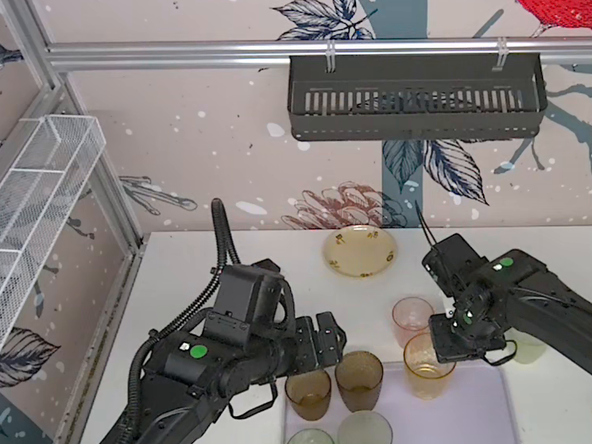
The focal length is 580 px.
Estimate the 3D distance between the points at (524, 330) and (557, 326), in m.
0.05
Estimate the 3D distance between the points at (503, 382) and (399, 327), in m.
0.20
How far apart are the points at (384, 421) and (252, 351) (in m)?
0.29
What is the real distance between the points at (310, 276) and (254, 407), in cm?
54.7
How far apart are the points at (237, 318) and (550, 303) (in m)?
0.32
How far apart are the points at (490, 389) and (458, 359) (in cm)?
20.0
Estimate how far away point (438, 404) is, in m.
0.96
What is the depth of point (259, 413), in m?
0.63
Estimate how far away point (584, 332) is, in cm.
58.0
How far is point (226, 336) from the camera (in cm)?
58.7
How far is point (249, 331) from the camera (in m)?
0.58
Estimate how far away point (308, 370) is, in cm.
68.9
